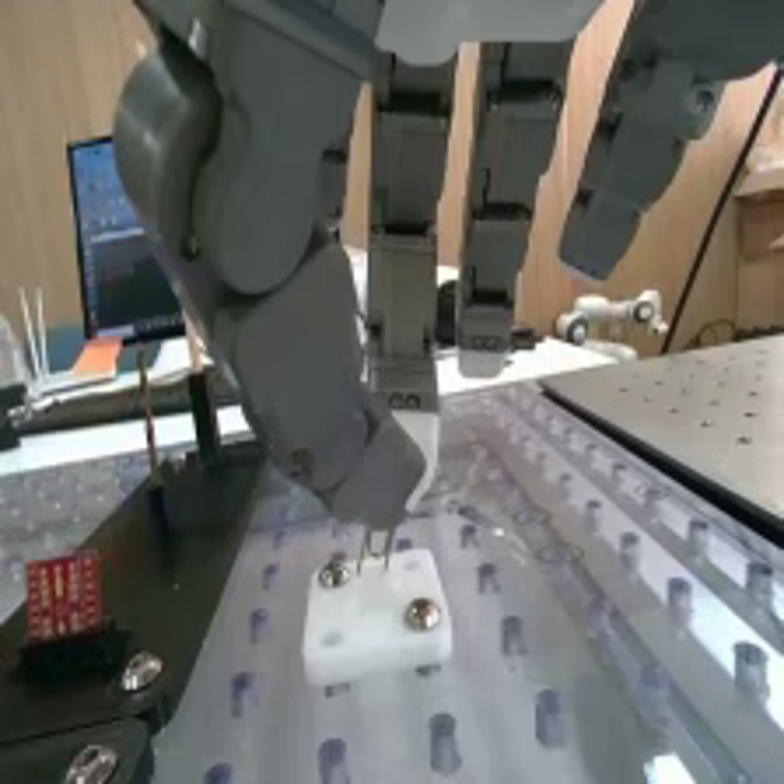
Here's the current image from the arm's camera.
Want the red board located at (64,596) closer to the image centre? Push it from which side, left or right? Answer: left
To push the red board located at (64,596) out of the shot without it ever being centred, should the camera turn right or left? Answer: right
